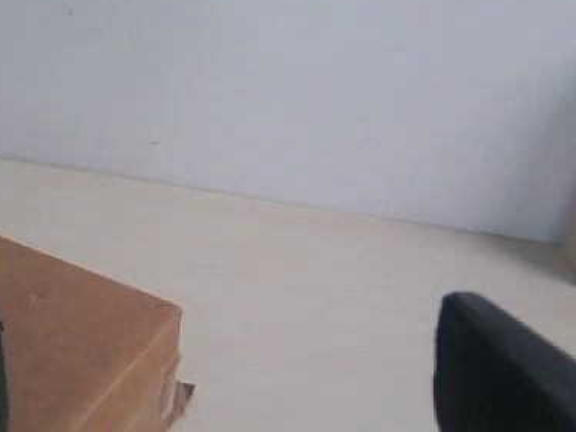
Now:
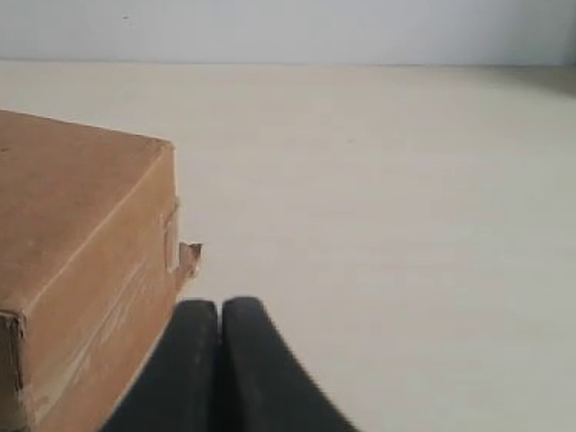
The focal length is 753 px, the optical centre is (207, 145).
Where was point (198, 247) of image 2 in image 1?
[191, 387]
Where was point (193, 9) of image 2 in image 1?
[218, 145]
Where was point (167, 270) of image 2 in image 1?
[161, 416]
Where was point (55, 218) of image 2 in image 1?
[76, 375]
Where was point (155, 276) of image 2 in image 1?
[151, 422]
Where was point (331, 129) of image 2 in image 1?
[327, 279]
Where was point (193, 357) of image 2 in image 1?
on the gripper
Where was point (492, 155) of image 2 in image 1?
hidden
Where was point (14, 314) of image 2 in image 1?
out of view
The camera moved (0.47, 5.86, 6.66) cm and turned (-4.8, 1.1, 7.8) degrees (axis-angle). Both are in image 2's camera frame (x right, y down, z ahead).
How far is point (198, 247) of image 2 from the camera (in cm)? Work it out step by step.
Match in image 1: (191, 387)
Lens distortion: small
With the camera's turn undone = (191, 387) rotated by (4.8, -1.1, -7.8) degrees = (205, 320)
Parallax in y = 320 - 247 = 73 px
Pixels from centre = 320 - 145 = 175 px
Depth = (focal length · move down - pixels from centre · move ahead) / parallax = (753 · 5.86 - 175 · 6.66) / 73 = (4412.58 - 1165.5) / 73 = 3247.08 / 73 = 44.5 cm
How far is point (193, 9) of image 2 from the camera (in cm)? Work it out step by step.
Match in image 1: (218, 145)
Lens distortion: small
With the camera's turn undone = (218, 145) rotated by (4.8, -1.1, -7.8) degrees = (199, 81)
Parallax in y = 81 - 9 = 72 px
Pixels from centre = 81 - 145 = -64 px
Depth = (focal length · move down - pixels from centre · move ahead) / parallax = (753 · 5.86 - (-64) · 6.66) / 72 = (4412.58 - (-426.24)) / 72 = 4838.82 / 72 = 67.2 cm
